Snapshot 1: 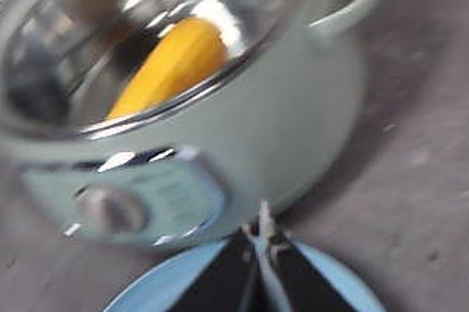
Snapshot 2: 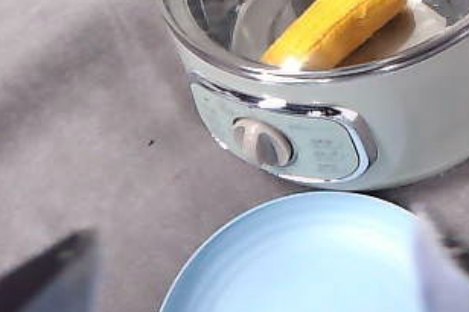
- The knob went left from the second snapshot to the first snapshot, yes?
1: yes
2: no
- 1
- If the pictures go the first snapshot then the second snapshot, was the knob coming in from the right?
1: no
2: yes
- 1
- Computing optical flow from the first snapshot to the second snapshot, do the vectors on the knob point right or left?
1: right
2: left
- 1
